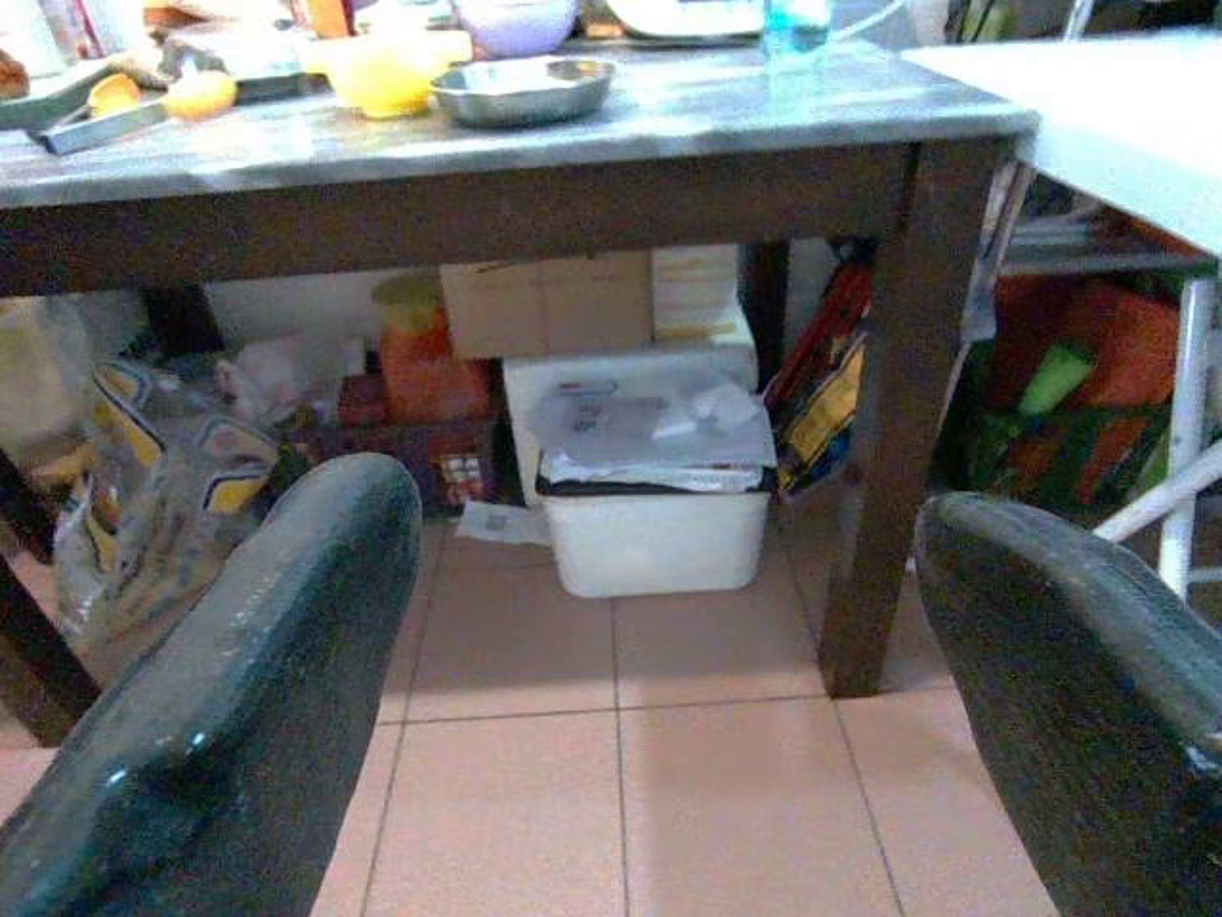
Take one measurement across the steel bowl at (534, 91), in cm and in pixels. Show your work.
Actual span: about 13.5 cm
Edge pixels: (437, 98), (608, 87)
Apparent span = sqrt((608 - 437)^2 + (98 - 87)^2) = 171 px
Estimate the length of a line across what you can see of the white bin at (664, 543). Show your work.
Actual span: about 29.2 cm
Edge pixels: (555, 545), (761, 543)
Apparent span = sqrt((761 - 555)^2 + (545 - 543)^2) = 206 px
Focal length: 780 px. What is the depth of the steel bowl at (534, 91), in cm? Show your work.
Depth = focal length * actual span / apparent span = 780 * 13.5 / 171 = 61.6 cm
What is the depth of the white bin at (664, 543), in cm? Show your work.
Depth = focal length * actual span / apparent span = 780 * 29.2 / 206 = 110.6 cm
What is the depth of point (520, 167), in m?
0.575
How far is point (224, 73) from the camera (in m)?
0.766
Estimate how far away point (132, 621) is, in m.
1.167
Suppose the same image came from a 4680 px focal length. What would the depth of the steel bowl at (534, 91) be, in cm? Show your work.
Depth = focal length * actual span / apparent span = 4680 * 13.5 / 171 = 369.5 cm
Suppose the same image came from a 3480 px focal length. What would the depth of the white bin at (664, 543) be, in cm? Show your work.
Depth = focal length * actual span / apparent span = 3480 * 29.2 / 206 = 493.3 cm
